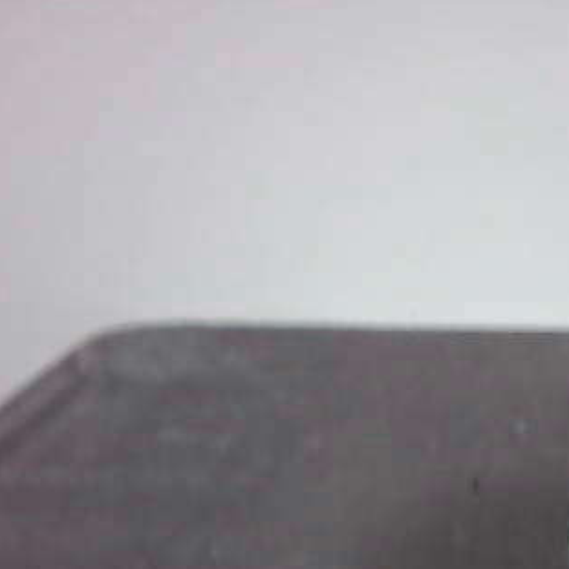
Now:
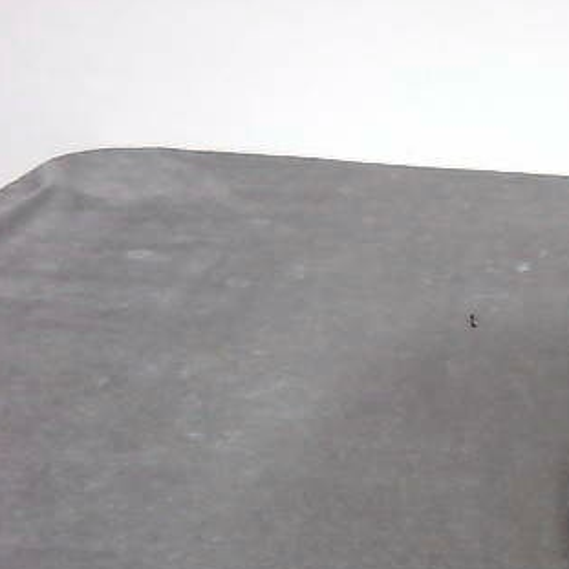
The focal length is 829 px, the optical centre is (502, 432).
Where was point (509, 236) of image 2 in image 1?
[507, 396]
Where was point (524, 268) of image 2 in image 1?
[522, 428]
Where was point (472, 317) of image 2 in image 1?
[476, 482]
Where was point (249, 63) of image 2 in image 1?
[268, 248]
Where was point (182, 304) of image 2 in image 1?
[210, 482]
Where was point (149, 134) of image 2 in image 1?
[176, 311]
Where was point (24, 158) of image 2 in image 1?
[61, 336]
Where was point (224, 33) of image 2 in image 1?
[245, 224]
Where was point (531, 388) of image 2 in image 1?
[531, 553]
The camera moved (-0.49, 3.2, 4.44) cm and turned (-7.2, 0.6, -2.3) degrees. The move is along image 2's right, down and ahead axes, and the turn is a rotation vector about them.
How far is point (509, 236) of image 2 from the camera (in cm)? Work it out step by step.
Same point in image 1: (507, 396)
Lens distortion: small
With the camera's turn undone = (507, 396) rotated by (7.2, -0.6, 2.3) degrees = (502, 291)
Shift in y = 291 - 236 = 55 px
Pixels from centre = 291 - 432 = -141 px
Depth = (focal length * move down - pixels from centre * move ahead) / shift = (829 * 3.2 - (-141) * 4.44) / 55 = (2652.8 - (-626.04)) / 55 = 3278.84 / 55 = 59.6 cm
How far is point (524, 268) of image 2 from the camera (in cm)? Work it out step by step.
Same point in image 1: (522, 428)
Lens distortion: small
With the camera's turn undone = (522, 428) rotated by (7.2, -0.6, 2.3) degrees = (516, 324)
Shift in y = 324 - 268 = 56 px
Pixels from centre = 324 - 432 = -108 px
Depth = (focal length * move down - pixels from centre * move ahead) / shift = (829 * 3.2 - (-108) * 4.44) / 56 = (2652.8 - (-479.52)) / 56 = 3132.32 / 56 = 55.9 cm
